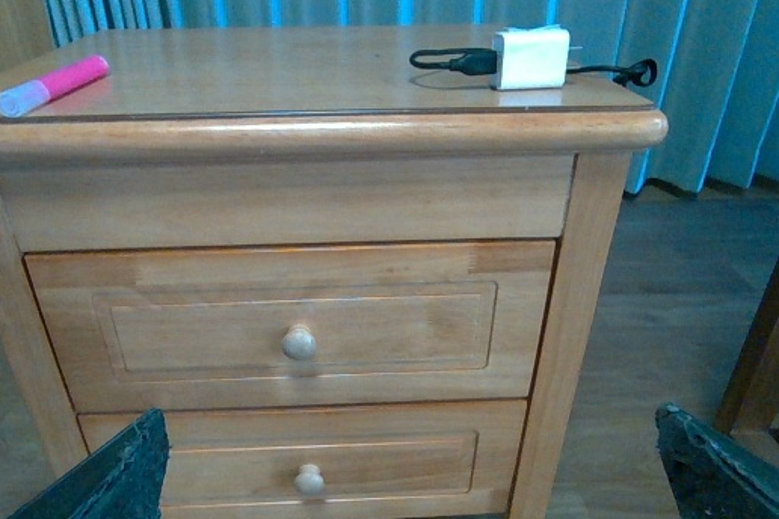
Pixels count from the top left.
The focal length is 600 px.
Sideways bump of the small round pale knob at (301, 343) with the gripper: trailing edge is left or right, camera view?
right
If the small round pale knob at (301, 343) were mistakenly moved to exactly where the white charger at (532, 56) is, would it shift to the right or left?
right
